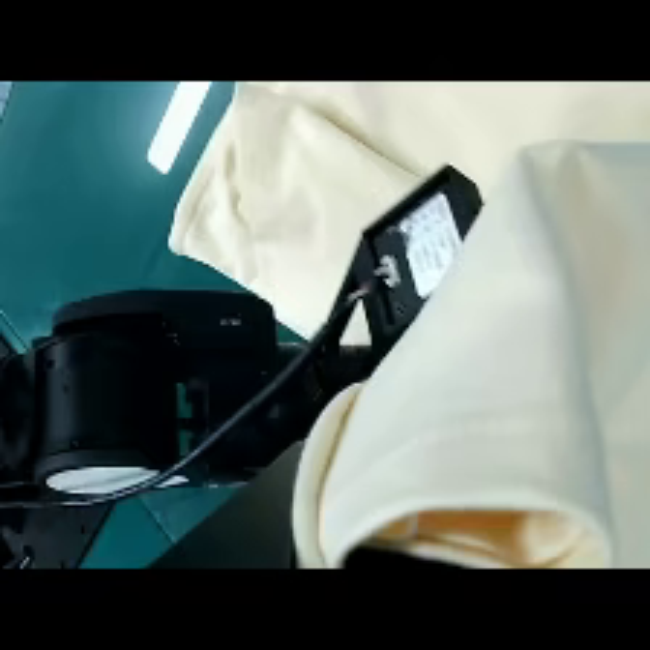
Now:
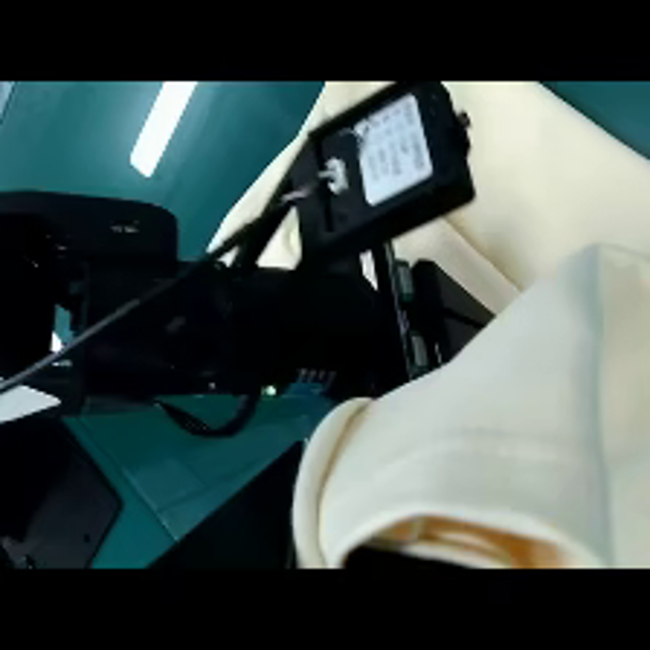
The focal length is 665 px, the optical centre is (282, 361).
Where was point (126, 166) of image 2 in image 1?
[144, 164]
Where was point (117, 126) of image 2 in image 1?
[136, 122]
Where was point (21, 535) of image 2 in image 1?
[20, 525]
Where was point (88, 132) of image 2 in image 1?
[108, 126]
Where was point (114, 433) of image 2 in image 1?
hidden
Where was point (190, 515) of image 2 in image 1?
[183, 513]
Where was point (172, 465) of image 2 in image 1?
hidden
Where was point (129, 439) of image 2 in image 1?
hidden
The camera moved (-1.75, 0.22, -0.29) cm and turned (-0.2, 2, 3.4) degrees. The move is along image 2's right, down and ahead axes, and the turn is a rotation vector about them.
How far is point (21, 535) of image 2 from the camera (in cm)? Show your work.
Same point in image 1: (20, 525)
Lens distortion: small
Without the rotation = (20, 525) rotated by (0.2, -2, -3.4) degrees = (3, 541)
Parallax in x = 3 - 21 = -18 px
Pixels from centre = 3 - 282 = -279 px
Depth = (focal length * move right - pixels from centre * move ahead) / parallax = (665 * (-1.75) - (-279) * (-0.29)) / (-18) = (-1163.75 - 80.91) / (-18) = -1244.66 / (-18) = 69.1 cm
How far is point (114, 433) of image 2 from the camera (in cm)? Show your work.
Same point in image 1: hidden, so can't triangulate
Depth ≈ 61.2 cm
